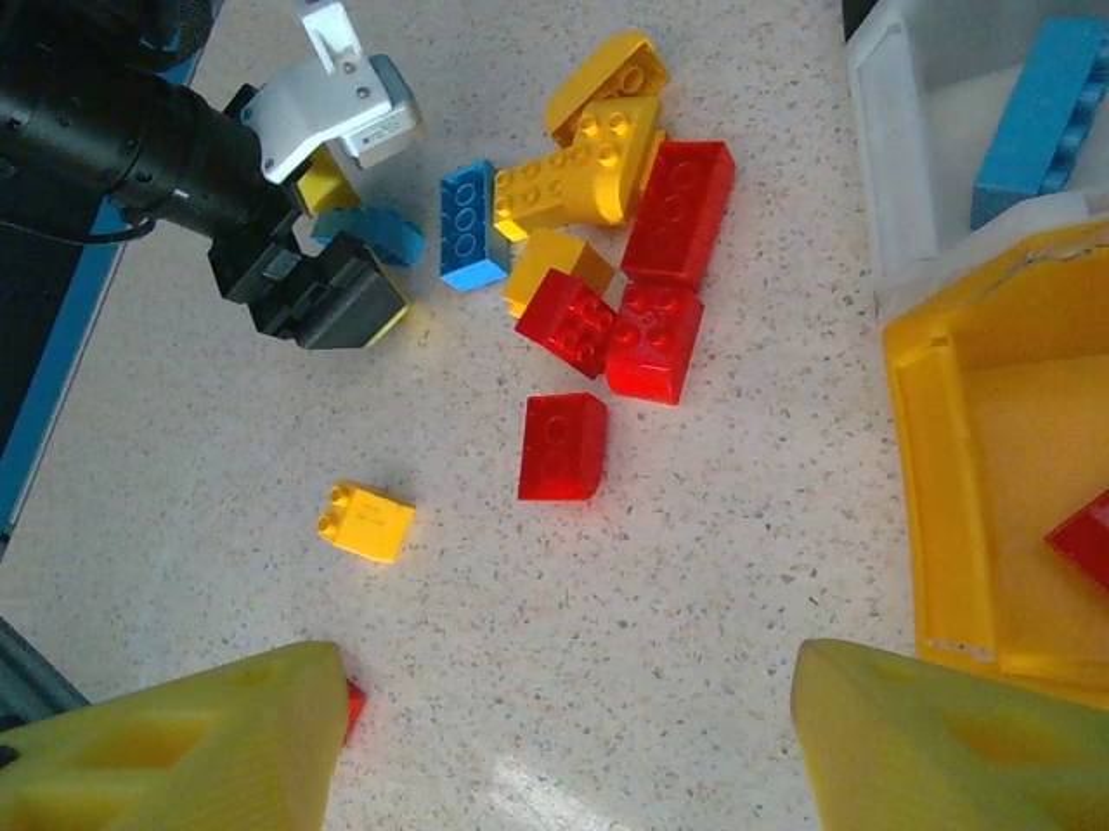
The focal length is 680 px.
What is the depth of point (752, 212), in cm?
30.4
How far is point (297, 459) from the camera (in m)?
0.415
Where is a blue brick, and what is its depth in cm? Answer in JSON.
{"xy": [1040, 122], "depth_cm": 22.1}
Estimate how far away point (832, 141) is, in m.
0.293
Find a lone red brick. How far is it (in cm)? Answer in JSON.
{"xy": [564, 447], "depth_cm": 29.5}
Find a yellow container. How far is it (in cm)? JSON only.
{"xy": [971, 502], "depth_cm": 19.7}
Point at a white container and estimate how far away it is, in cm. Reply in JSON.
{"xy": [884, 156], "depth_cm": 24.1}
